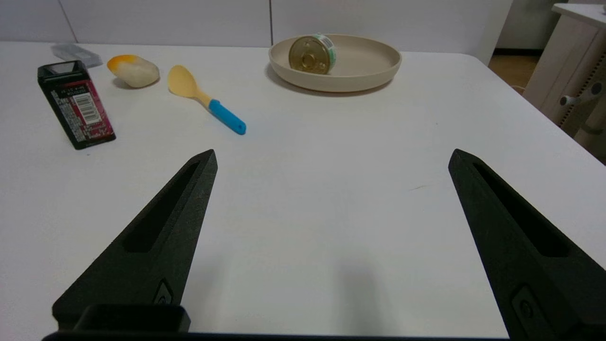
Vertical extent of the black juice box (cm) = 8
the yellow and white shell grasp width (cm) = 4
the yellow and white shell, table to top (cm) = 4
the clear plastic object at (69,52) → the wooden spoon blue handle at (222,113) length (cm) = 39
